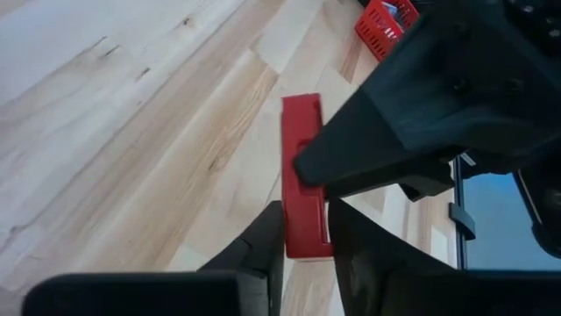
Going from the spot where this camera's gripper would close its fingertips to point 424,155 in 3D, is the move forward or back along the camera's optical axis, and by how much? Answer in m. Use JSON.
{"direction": "forward", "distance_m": 0.031}

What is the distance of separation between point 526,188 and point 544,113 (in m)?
0.08

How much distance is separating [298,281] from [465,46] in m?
0.20

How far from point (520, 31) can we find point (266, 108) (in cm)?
21.7

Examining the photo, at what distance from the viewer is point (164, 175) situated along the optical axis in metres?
0.20

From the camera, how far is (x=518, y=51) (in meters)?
0.08

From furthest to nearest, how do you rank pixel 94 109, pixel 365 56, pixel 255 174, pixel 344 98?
1. pixel 365 56
2. pixel 344 98
3. pixel 255 174
4. pixel 94 109

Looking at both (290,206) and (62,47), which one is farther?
(62,47)

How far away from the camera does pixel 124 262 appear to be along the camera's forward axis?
169mm

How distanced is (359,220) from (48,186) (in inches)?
6.96

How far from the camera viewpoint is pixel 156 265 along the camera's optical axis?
0.583 ft

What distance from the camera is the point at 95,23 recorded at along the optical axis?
21.6 cm

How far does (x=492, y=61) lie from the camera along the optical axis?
0.277ft

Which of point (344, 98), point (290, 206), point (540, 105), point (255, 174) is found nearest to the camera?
point (540, 105)

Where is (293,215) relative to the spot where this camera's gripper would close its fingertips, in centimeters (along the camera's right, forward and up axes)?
(-0.6, -0.4, -0.1)

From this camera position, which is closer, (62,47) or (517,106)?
(517,106)

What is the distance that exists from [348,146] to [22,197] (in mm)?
177

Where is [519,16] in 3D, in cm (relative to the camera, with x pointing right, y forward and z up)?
(6.8, 8.1, 4.2)

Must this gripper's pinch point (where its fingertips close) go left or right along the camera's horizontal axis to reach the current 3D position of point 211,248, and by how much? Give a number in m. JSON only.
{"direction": "left", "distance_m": 0.060}

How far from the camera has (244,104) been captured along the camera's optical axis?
10.50 inches

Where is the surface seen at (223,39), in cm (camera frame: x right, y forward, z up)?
(-5.9, 28.4, 12.2)

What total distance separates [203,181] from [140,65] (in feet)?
0.34

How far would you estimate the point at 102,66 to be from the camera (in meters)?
0.21

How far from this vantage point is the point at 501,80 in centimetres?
8.4

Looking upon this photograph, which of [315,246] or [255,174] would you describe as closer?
[315,246]

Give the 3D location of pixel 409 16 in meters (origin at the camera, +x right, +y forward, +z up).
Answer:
(0.210, 0.463, 0.237)

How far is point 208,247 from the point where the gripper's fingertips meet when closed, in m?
0.12
